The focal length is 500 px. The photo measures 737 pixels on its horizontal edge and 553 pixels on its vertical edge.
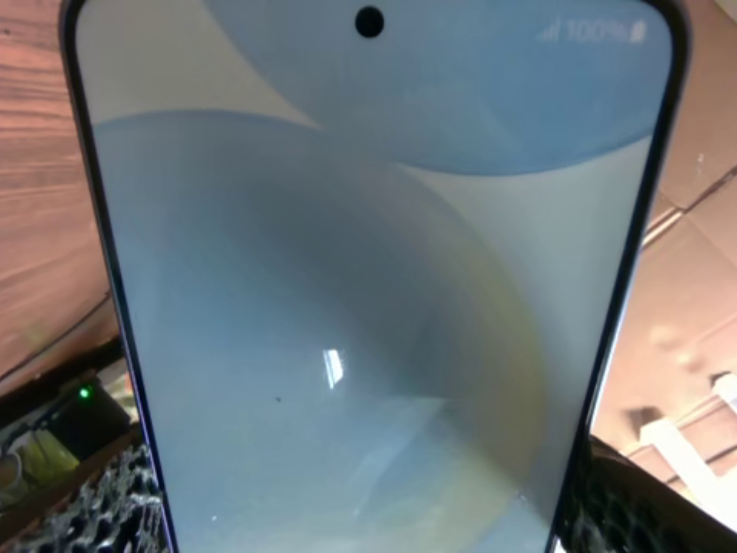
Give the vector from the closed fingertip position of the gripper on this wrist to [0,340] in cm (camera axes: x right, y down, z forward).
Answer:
(-27.2, 1.3, 27.3)

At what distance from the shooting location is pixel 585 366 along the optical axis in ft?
0.247

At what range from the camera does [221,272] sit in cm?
7.1

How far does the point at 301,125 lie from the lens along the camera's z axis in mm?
63

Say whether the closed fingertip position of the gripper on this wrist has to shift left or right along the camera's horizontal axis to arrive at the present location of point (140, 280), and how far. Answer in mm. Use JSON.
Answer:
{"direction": "left", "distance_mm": 33}

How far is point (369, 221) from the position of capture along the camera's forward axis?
68mm

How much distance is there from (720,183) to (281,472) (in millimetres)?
870

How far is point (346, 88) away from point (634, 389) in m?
0.971

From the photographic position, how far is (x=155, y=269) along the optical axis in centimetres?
7.1

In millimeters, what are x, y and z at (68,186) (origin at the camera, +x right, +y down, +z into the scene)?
(-177, -53, 292)

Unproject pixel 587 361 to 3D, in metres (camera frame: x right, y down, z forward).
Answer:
(0.033, 0.013, 0.075)

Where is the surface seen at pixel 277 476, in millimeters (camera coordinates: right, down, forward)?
(-16, 35, 87)

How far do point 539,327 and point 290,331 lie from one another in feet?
0.121

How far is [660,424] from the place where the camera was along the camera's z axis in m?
0.881

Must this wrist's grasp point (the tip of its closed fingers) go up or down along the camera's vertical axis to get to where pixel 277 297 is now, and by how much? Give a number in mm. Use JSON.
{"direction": "up", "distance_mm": 31}

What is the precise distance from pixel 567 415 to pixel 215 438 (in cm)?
5.8

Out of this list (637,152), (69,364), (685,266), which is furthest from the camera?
(685,266)

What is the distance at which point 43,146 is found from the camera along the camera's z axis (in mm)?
251

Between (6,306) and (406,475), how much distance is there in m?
0.361

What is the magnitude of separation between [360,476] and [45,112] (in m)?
0.241

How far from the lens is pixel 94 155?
0.214 feet

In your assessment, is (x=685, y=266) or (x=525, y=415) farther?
(x=685, y=266)

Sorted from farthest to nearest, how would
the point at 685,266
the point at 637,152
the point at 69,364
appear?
the point at 685,266 → the point at 69,364 → the point at 637,152

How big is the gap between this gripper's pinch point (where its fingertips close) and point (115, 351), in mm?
547

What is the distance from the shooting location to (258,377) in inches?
3.08

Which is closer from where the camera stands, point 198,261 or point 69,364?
point 198,261
